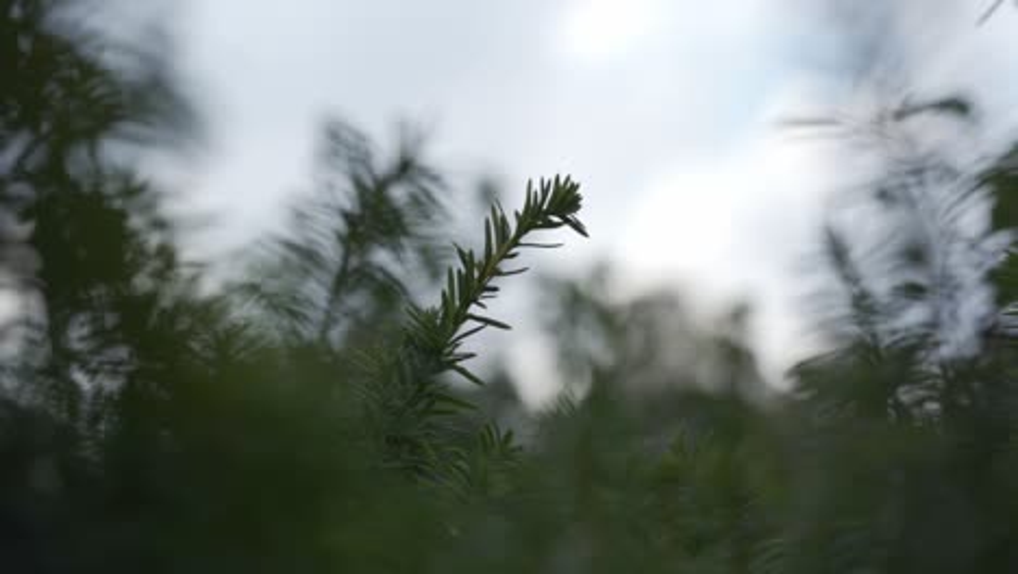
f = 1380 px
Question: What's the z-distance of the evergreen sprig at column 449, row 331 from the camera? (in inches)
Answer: 20.3

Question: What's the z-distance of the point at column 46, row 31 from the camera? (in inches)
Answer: 20.8

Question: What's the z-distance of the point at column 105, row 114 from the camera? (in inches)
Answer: 20.2

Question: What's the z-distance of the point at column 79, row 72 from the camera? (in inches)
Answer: 20.4

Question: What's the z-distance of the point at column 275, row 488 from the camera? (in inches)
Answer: 13.2

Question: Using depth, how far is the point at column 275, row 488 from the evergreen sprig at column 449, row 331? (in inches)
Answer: 7.4

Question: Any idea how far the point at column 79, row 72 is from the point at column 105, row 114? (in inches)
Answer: 0.8

